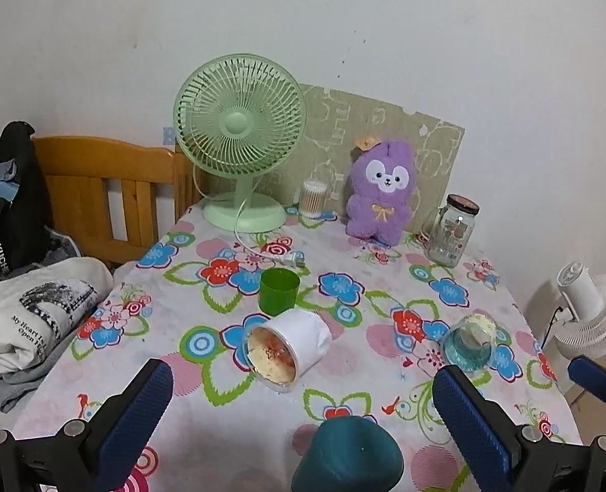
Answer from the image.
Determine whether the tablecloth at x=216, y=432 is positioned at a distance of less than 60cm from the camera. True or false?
true
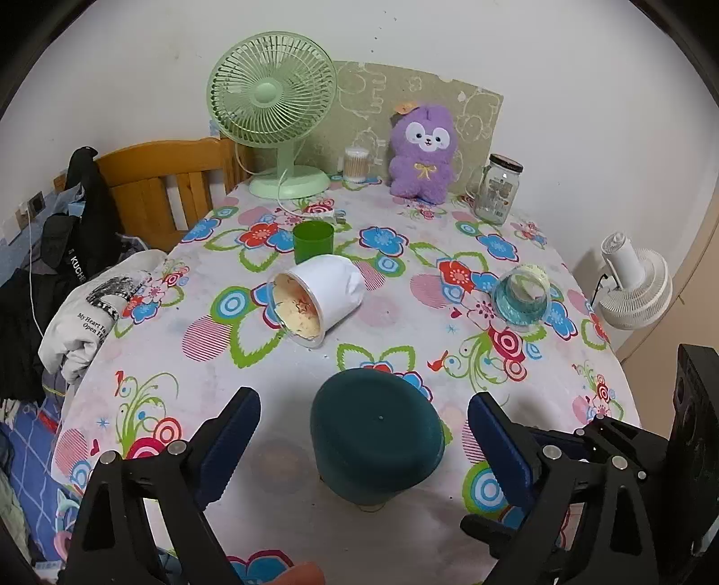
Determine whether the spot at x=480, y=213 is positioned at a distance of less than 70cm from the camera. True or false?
true
